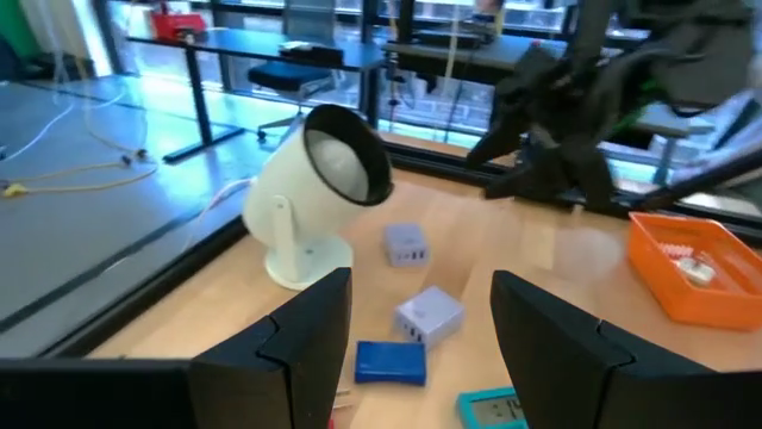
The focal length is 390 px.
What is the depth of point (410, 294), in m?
0.432
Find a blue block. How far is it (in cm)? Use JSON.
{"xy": [389, 361], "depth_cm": 33.5}
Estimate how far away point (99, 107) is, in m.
3.486
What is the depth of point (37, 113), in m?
3.238
